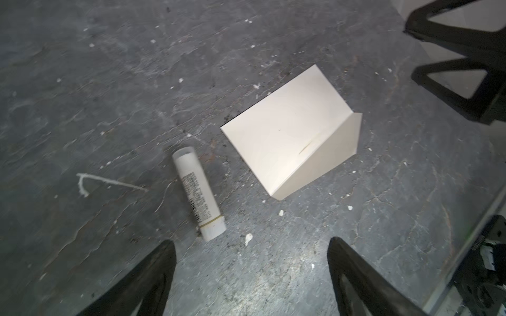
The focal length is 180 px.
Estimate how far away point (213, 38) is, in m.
0.286
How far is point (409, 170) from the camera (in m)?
0.322
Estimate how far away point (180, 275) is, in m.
0.184
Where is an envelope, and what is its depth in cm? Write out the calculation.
Pixel: (290, 131)
Edges: (272, 93), (325, 173)
Size in pixels = √((325 - 272)² + (173 - 93)²) = 96 px
True size ≈ 14.4 cm
Distance from the camera = focal length × true size / size in pixels = 180 × 14.4 / 96 = 27.0 cm
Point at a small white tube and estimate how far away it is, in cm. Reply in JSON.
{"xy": [198, 191], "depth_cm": 18.9}
